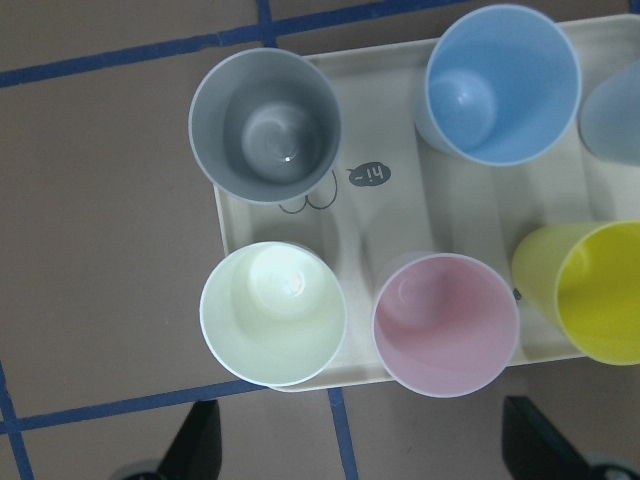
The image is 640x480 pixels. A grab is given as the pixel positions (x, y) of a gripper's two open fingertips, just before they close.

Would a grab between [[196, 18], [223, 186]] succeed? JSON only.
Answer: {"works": false, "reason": "finger_hits_object"}

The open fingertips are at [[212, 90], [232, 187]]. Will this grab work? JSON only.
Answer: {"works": false, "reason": "too_narrow"}

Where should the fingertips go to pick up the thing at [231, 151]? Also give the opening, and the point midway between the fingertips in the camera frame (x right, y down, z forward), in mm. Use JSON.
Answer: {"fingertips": [[218, 194], [329, 71]], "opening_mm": 90, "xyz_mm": [-27, -58, 252]}

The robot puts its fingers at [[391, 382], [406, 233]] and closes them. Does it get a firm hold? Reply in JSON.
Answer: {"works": true}

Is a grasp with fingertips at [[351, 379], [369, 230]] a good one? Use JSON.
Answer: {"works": false, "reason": "slips"}

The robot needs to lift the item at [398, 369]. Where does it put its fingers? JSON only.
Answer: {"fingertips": [[367, 347], [483, 254]]}

